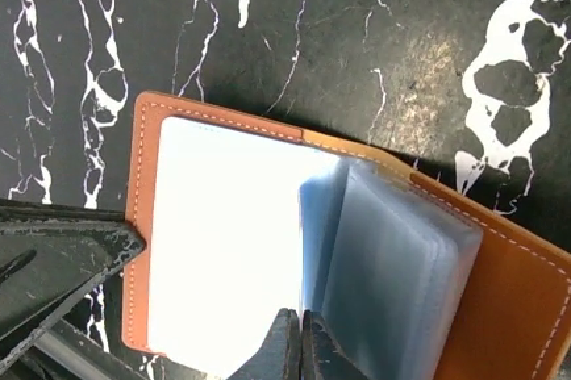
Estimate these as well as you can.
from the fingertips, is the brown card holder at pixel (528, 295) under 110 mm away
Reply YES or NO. YES
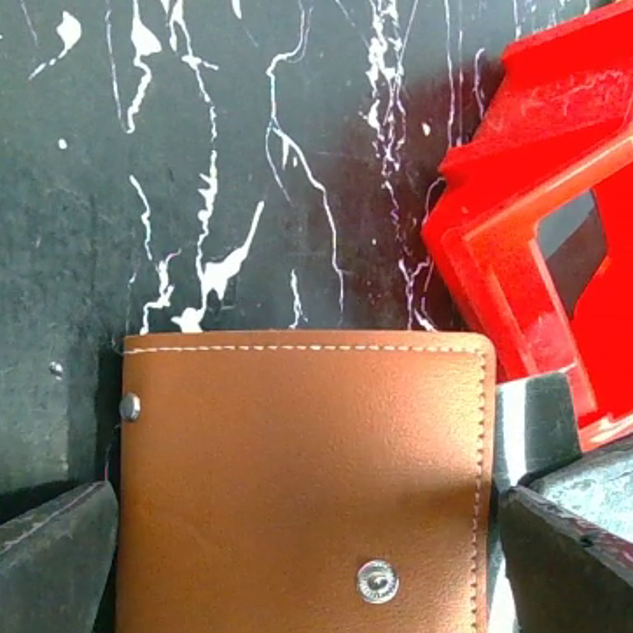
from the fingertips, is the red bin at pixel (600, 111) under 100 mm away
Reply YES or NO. NO
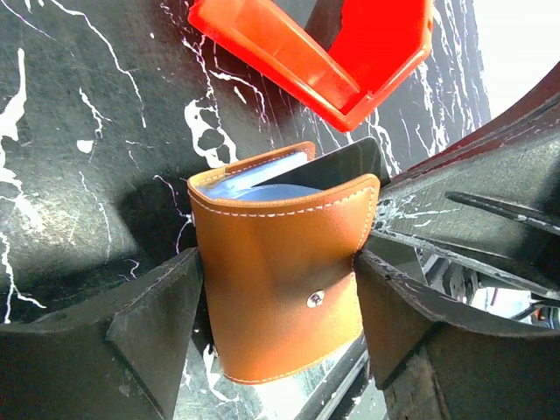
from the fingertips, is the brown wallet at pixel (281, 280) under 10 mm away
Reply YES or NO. NO
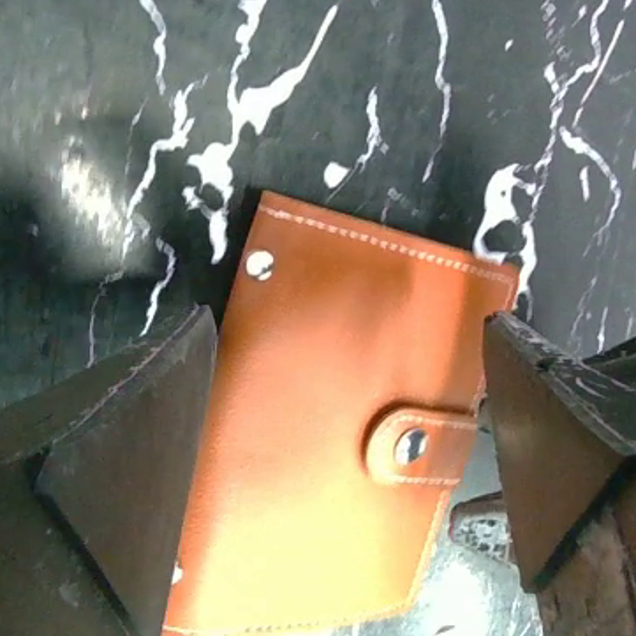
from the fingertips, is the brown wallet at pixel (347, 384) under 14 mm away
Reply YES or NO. NO
